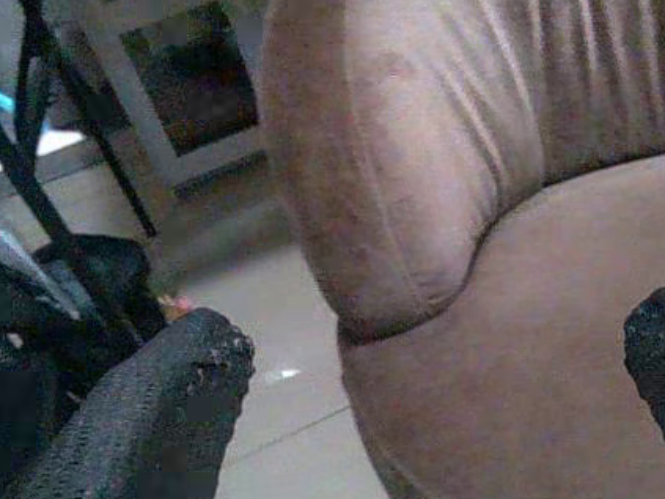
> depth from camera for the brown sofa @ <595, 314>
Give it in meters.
0.566 m.
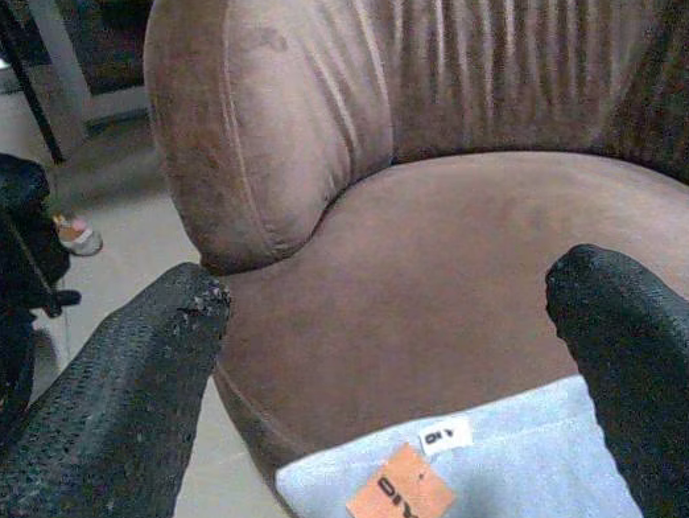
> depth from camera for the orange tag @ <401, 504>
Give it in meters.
0.272 m.
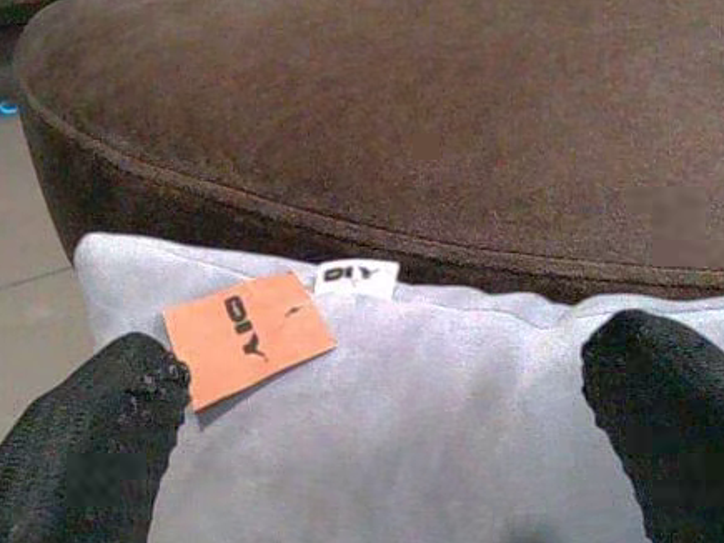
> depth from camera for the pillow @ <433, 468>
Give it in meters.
0.198 m.
